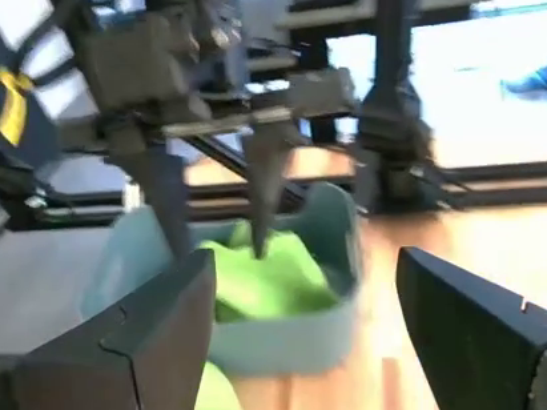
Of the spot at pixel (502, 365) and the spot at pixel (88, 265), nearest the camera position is the spot at pixel (502, 365).
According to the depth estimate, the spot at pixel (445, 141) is 71 centimeters from the camera.
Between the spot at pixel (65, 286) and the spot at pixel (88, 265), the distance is 13 centimeters.
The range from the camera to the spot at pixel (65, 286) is 189 centimeters.
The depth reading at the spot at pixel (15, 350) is 166 centimeters.
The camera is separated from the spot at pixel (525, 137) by 68 centimeters.
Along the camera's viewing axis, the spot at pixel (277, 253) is 41 centimeters out.
